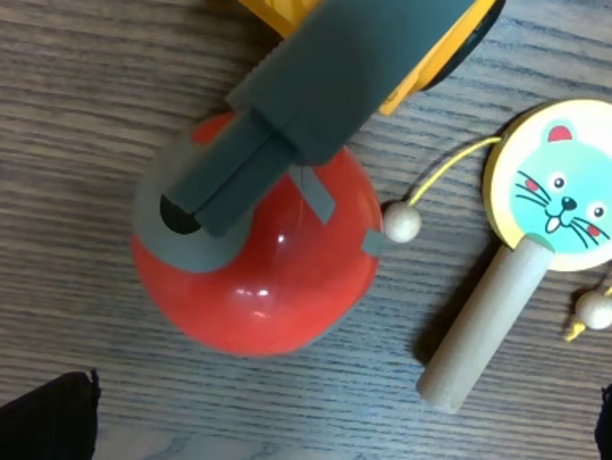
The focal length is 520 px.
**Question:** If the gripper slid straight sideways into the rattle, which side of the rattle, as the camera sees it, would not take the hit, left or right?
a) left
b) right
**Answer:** b

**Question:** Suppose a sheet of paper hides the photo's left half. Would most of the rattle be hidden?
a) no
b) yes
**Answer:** a

